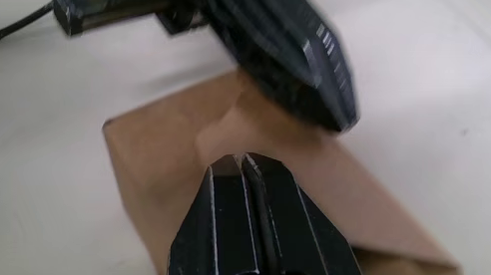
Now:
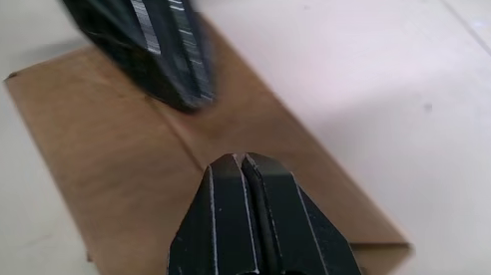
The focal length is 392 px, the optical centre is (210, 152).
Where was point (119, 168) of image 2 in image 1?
hidden
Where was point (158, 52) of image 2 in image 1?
moved
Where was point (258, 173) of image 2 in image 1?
on the gripper
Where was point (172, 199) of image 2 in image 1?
hidden
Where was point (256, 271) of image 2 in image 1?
on the gripper
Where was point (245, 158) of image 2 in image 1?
on the gripper
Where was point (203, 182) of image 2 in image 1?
on the gripper
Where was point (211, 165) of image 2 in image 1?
on the gripper
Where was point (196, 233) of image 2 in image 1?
on the gripper
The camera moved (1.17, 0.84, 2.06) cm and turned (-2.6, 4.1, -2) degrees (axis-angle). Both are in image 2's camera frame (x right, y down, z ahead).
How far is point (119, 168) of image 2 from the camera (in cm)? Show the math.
In image 1: hidden, so can't triangulate
Depth ≈ 10.6 cm
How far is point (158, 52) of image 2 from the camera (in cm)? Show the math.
In image 1: it moved, so can't triangulate
Depth ≈ 10.5 cm
